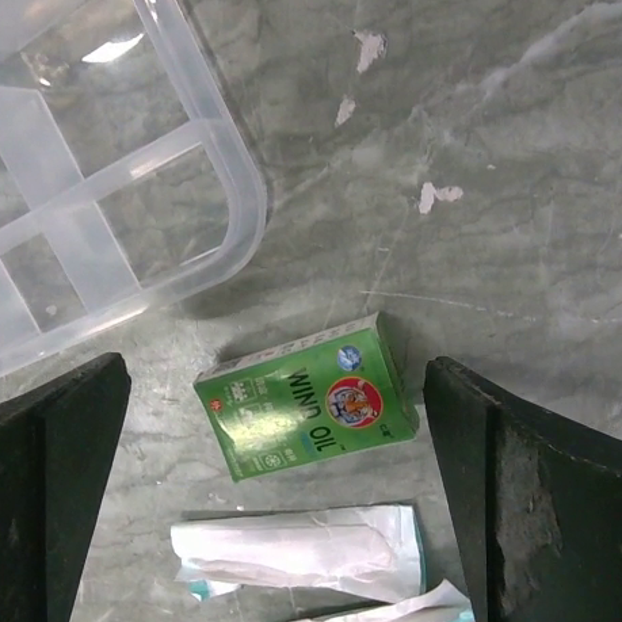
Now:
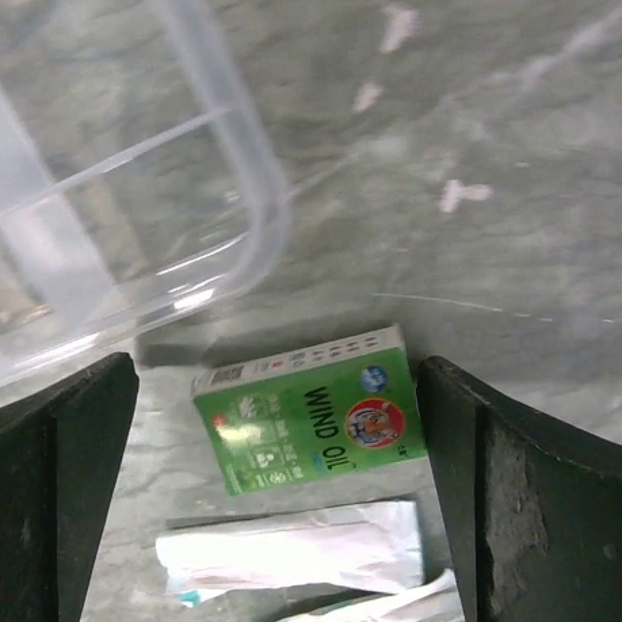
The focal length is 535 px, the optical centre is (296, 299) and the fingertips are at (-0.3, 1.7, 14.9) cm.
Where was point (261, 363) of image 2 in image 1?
[257, 354]
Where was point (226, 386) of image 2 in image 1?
[223, 374]
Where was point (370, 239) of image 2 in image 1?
[355, 239]
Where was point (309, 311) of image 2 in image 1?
[304, 307]
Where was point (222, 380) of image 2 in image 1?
[222, 369]
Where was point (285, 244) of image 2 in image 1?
[268, 239]
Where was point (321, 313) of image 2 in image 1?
[315, 310]
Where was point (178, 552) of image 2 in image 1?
[189, 542]
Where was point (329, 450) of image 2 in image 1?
[316, 431]
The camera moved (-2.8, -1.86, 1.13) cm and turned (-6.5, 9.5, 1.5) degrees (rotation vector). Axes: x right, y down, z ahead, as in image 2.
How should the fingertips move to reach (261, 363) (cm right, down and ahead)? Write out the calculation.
Same point in image 1: (257, 354)
Lens distortion: small
Corrected for the turn = (257, 354) rotated by (6.5, -9.5, -1.5) degrees = (167, 296)
Shift in x = 167 − 261 = -94 px
Pixels from centre = 167 − 296 = -129 px
Depth = (focal length × move right − pixels from centre × move ahead) ÷ shift = (535 × (-2.8) − (-129) × 1.13) ÷ (-94) = (-1498 − (-145.77)) ÷ (-94) = -1352.23 ÷ (-94) = 14.4 cm
Right of the camera = (x − centre x) × depth ÷ focal length = (261 − 296) × 14.4 ÷ 535 = -0.9 cm
Down from the camera = (y − centre y) × depth ÷ focal length = (363 − 299) × 14.4 ÷ 535 = 1.7 cm
Offset = (right, down, depth) − fingertips = (-0.9, 1.7, 14.4) − (-0.3, 1.7, 14.9) = (-0.6, 0.0, -0.5) cm
If I closed now, would that point be between the fingertips? yes
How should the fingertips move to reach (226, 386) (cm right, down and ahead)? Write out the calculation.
Same point in image 1: (223, 374)
Lens distortion: small
Corrected for the turn = (223, 374) rotated by (6.5, -9.5, -1.5) degrees = (132, 317)
Shift in x = 132 − 226 = -94 px
Pixels from centre = 132 − 296 = -164 px
Depth = (focal length × move right − pixels from centre × move ahead) ÷ shift = (535 × (-2.8) − (-164) × 1.13) ÷ (-94) = (-1498 − (-185.32)) ÷ (-94) = -1312.68 ÷ (-94) = 14.0 cm
Right of the camera = (x − centre x) × depth ÷ focal length = (226 − 296) × 14.0 ÷ 535 = -1.8 cm
Down from the camera = (y − centre y) × depth ÷ focal length = (386 − 299) × 14.0 ÷ 535 = 2.3 cm
Offset = (right, down, depth) − fingertips = (-1.8, 2.3, 14.0) − (-0.3, 1.7, 14.9) = (-1.5, 0.6, -0.9) cm
If I closed now, would that point be between the fingertips? yes
